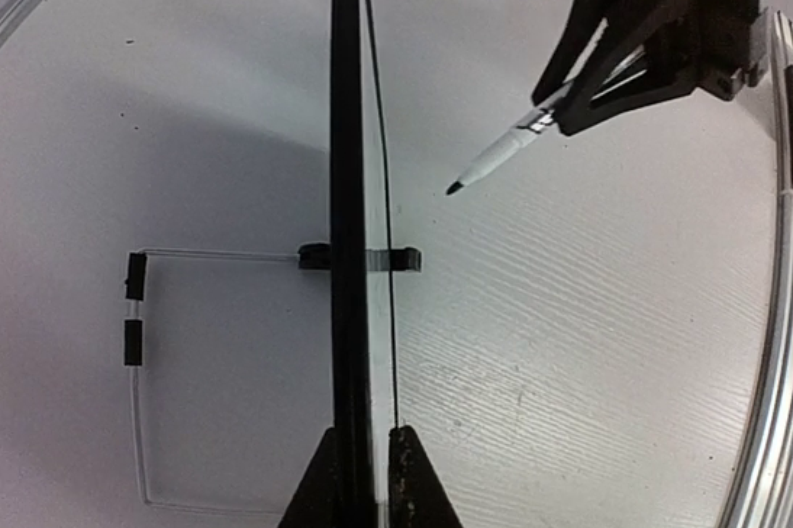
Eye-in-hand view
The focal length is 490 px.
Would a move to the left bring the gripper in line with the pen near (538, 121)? No
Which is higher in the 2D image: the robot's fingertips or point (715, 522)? The robot's fingertips
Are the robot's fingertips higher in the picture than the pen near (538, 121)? No
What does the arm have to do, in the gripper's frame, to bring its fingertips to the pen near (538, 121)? Right by 6.6 cm / up by 3.0 cm / forward by 12.5 cm
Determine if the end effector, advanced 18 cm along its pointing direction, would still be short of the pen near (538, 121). No
